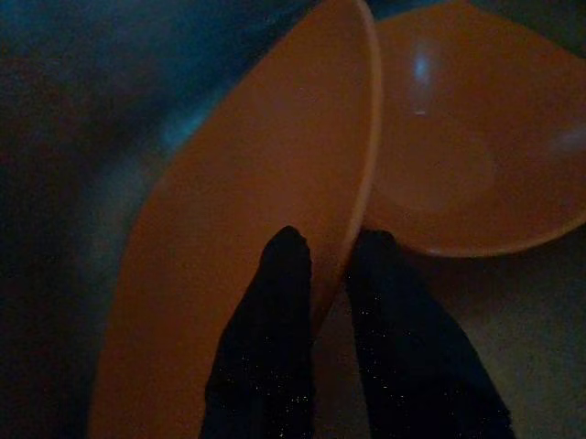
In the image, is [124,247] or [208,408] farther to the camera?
[124,247]

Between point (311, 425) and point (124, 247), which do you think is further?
point (124, 247)

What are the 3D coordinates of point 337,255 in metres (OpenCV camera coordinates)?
(0.011, 0.008, 0.092)

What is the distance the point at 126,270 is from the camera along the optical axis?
0.816ft

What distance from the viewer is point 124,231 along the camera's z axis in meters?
0.272

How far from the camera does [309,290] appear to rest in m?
0.073

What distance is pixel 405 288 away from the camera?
7.2 cm

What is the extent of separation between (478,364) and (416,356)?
0.011 metres

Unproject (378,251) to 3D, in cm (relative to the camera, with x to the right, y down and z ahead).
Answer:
(1.9, 0.7, 8.2)

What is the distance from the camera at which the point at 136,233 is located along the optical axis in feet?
0.874

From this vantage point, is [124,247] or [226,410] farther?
[124,247]

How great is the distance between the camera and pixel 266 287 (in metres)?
0.073

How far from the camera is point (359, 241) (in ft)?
0.290

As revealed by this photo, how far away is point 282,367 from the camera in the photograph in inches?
2.33

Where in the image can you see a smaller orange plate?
[247,228]

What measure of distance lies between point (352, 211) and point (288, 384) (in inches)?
1.80
